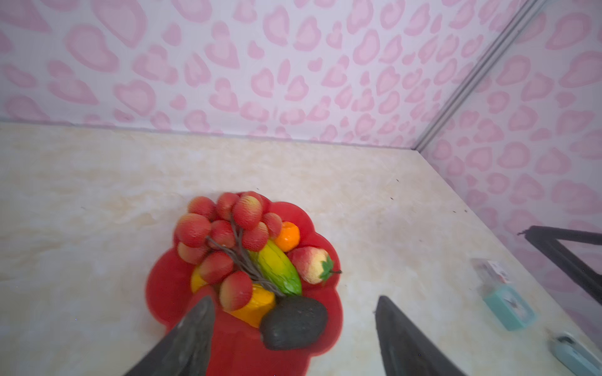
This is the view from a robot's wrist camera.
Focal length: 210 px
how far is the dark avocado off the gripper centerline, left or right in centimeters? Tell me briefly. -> Just about 0.2 cm to the right.
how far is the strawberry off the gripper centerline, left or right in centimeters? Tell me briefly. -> Just about 2.9 cm to the right.
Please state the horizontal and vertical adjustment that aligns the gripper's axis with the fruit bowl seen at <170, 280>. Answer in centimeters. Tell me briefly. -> Move 15.2 cm to the left and 12.8 cm down.
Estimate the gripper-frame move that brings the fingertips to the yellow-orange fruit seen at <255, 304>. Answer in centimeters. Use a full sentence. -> You'd move 4.5 cm to the left, 15.2 cm down and 11.3 cm forward.
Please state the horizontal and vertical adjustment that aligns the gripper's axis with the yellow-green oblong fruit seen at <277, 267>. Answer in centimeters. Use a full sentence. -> The gripper should go 2.1 cm to the left and 13.9 cm down.
